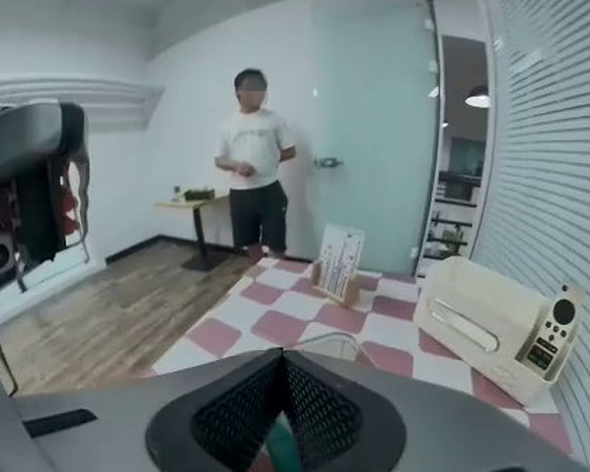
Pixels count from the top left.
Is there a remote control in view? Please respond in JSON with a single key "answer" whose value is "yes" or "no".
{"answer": "yes"}
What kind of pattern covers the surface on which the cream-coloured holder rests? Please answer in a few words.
A pink-and-white checkered pattern
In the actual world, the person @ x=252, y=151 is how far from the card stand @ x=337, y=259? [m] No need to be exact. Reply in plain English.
~1.1 metres
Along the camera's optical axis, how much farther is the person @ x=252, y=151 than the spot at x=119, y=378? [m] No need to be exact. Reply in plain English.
Something like 0.5 metres.
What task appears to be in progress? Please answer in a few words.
Unclear; possibly tabletop manipulation
